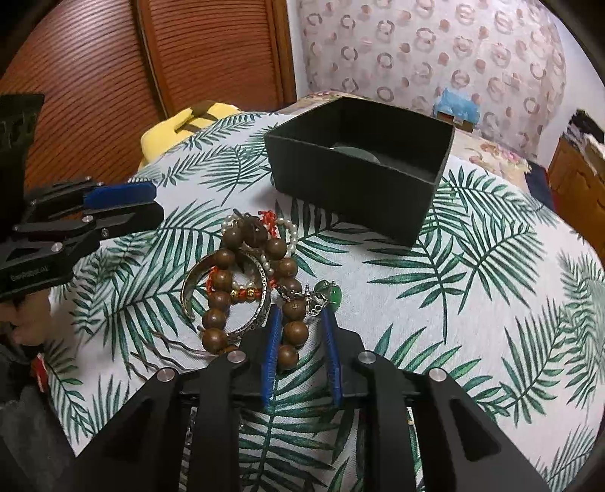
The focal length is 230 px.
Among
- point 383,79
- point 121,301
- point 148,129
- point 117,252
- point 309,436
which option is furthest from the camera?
point 383,79

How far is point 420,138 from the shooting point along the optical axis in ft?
0.620

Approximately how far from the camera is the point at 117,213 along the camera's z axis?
10.2 cm

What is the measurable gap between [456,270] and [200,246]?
0.193m

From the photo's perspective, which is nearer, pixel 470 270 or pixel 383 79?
pixel 470 270

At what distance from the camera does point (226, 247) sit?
5.65 inches

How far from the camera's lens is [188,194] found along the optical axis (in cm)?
22.2

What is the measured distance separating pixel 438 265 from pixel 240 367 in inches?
5.42

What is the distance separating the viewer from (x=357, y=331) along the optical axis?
12.2 cm

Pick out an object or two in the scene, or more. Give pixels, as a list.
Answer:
- wooden slatted door (114, 76)
- brown wooden bead bracelet (219, 299)
- silver bangle (261, 303)
- green-stone ring (331, 293)

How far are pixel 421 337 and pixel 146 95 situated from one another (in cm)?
100.2

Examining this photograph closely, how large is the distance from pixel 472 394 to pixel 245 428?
12.6 centimetres

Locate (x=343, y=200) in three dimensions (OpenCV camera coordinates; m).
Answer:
(0.030, -0.039, 0.160)

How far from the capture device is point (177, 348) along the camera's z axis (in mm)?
124

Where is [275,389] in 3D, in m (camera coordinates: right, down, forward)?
(-0.013, 0.070, 0.107)

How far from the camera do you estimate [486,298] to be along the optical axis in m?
0.120

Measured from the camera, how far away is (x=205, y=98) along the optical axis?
0.757 meters
